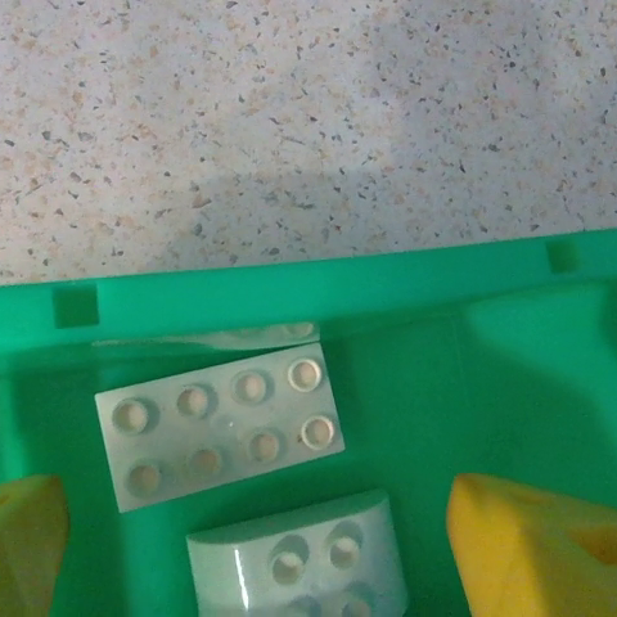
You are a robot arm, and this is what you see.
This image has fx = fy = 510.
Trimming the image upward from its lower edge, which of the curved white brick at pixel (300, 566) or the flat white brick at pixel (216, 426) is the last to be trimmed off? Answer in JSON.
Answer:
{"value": "the flat white brick"}
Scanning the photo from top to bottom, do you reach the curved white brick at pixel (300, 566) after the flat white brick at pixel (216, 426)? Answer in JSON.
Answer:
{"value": "yes"}
